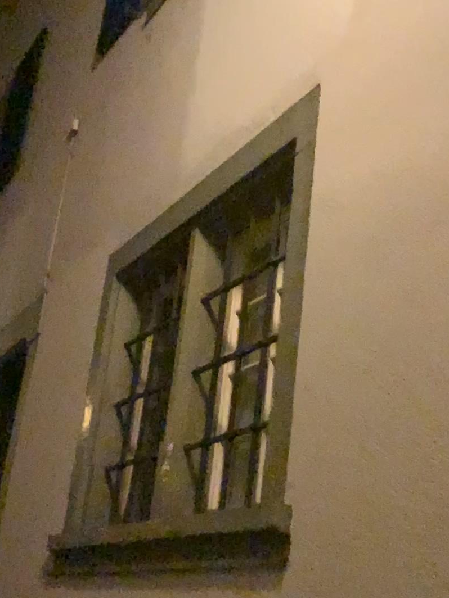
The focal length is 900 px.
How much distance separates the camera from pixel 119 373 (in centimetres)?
411

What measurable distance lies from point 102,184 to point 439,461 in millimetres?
3441

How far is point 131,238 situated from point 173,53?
1025 millimetres

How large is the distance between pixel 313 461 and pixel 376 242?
1.94 feet

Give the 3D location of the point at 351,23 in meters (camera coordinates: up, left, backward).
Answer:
(0.84, -0.39, -2.74)

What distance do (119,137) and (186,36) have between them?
2.72 ft

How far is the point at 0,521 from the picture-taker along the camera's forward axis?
489 centimetres

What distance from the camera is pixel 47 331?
15.9ft

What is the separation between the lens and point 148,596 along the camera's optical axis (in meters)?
2.95

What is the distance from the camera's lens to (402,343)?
2.11 metres

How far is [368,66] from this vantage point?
8.50 feet

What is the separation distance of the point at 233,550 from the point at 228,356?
0.81 meters

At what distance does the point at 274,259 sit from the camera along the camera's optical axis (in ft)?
10.1

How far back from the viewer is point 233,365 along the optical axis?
311 cm

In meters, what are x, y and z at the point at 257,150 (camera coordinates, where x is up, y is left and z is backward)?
(0.52, -0.12, -3.13)

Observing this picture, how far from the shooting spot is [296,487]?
2371mm

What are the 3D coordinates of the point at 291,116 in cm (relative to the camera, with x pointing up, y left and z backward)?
(60, -22, -296)
